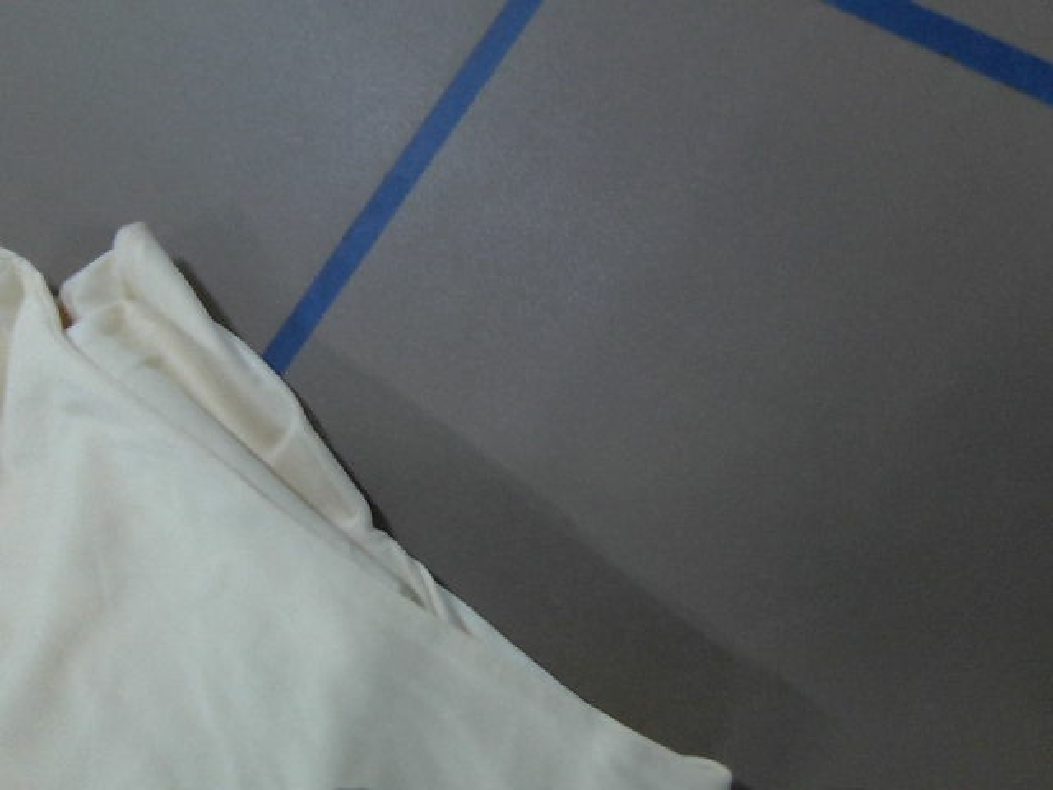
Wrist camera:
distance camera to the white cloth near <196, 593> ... 9 inches
